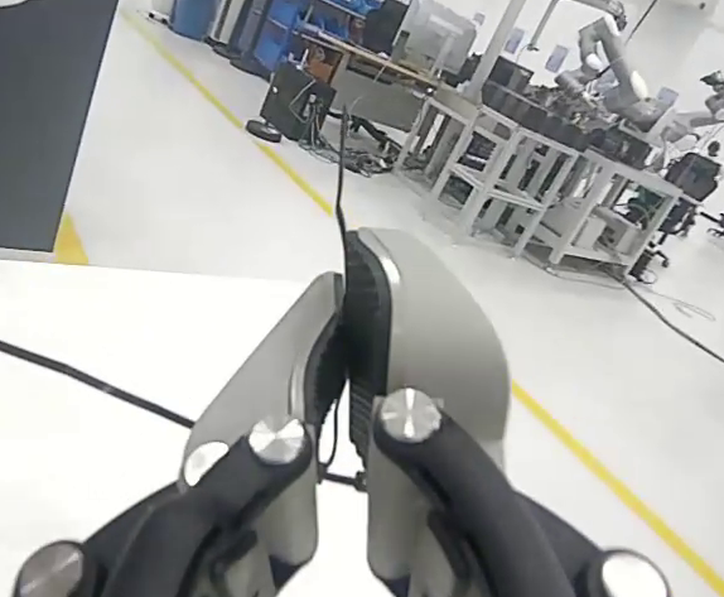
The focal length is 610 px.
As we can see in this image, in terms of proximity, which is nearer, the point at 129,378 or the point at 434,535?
the point at 434,535

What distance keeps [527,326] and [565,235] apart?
1.21 metres

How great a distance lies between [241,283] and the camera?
776 millimetres

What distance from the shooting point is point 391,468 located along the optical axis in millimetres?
86

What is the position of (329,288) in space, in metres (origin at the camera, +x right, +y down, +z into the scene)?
(-0.005, -0.002, 0.122)

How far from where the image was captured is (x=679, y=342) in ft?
13.53

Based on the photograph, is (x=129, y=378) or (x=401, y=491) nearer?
(x=401, y=491)

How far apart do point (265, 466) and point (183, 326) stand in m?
0.58

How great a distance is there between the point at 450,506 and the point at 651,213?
16.627ft

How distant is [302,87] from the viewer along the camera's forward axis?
4.39 meters

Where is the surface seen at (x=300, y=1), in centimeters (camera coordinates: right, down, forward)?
(-46.5, -258.3, 510.6)

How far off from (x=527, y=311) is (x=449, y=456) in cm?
339.3

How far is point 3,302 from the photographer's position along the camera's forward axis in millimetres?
535

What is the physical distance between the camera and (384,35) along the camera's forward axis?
4996mm

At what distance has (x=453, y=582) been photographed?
78 millimetres

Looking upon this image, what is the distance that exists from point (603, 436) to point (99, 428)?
7.837 feet

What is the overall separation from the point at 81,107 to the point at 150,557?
1.83 m

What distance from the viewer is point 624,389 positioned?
9.907 feet

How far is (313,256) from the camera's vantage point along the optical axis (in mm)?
2846

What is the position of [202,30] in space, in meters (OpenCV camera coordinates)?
(-1.454, -2.565, 5.574)
